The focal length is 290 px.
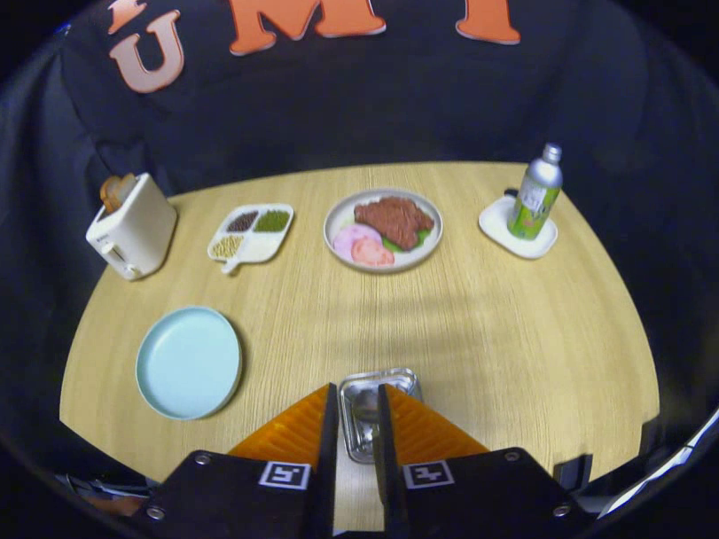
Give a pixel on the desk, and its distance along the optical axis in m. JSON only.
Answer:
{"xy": [493, 332], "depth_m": 0.368}

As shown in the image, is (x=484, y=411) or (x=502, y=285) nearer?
(x=484, y=411)

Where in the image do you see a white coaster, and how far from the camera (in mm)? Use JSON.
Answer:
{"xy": [530, 248], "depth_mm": 456}

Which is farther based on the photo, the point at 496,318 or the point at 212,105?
the point at 212,105

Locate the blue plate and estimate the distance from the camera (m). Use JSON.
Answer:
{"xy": [190, 363], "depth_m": 0.376}

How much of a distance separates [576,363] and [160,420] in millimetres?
639

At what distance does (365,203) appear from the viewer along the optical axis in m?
0.556

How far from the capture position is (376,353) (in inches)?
14.61

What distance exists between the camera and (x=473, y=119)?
559 mm

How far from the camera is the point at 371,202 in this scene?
0.552m

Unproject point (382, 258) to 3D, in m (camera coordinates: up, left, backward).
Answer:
(0.020, -0.036, -0.458)

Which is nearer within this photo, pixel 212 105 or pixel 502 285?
pixel 502 285

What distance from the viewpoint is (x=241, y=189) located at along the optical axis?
0.714 metres

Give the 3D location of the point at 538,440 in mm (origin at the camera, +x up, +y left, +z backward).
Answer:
(-247, -228, -252)

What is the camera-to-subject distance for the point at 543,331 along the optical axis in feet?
1.162

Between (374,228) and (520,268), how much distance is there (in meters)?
0.264

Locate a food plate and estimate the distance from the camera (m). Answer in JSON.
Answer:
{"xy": [382, 228], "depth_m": 0.489}

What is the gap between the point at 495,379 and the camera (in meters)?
0.323

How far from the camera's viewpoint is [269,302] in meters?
0.450

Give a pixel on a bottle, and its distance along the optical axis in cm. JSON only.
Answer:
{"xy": [535, 192], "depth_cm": 39.2}

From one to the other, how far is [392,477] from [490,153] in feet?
2.568

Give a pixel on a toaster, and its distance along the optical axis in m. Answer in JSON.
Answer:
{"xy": [132, 225], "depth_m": 0.450}

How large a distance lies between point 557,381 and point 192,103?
1.012 meters
